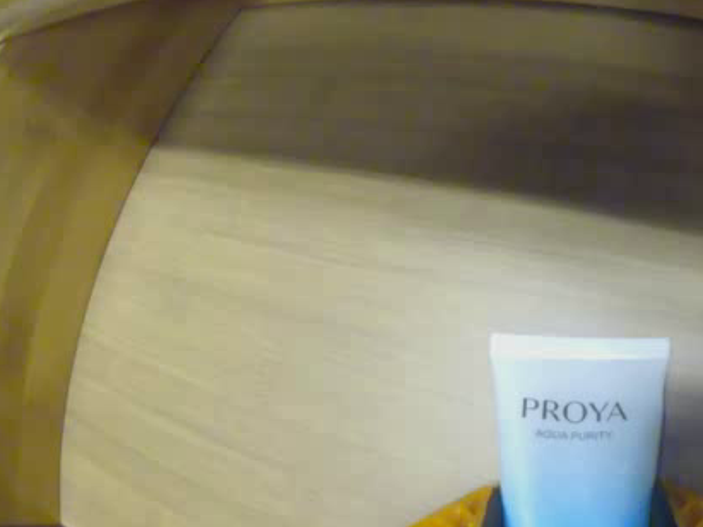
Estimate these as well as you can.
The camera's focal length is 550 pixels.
distance between the tube at pixel (x=575, y=509) and point (x=344, y=47)	21 centimeters
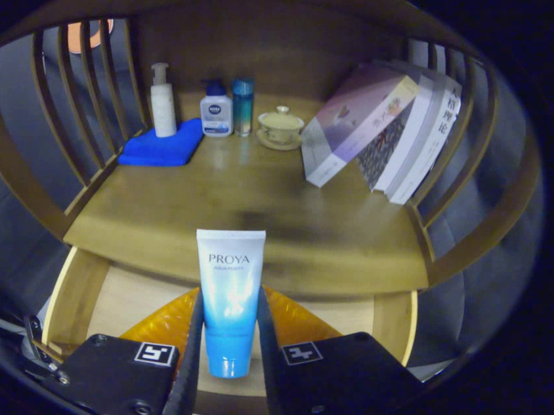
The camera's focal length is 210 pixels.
distance between the white pump bottle at pixel (x=163, y=102) and the slim teal bottle at pixel (x=242, y=107)	15 centimeters
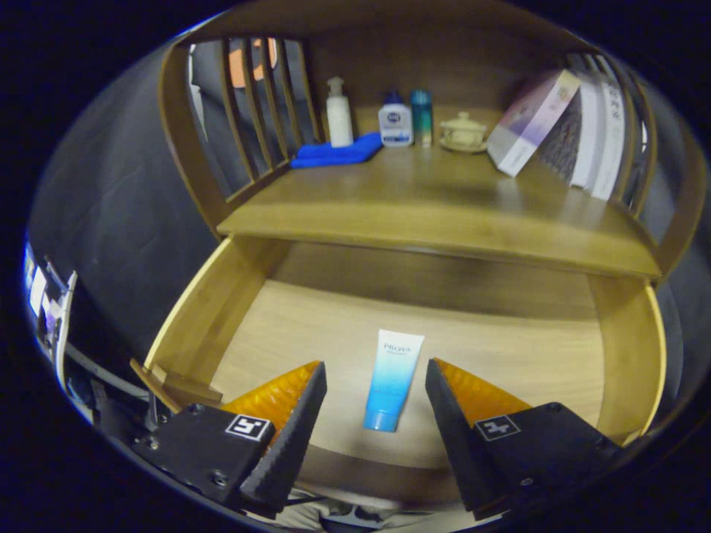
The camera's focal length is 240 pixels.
distance between the cream lidded cup at pixel (x=463, y=132) and the white pump bottle at pixel (x=339, y=112)	24 centimeters
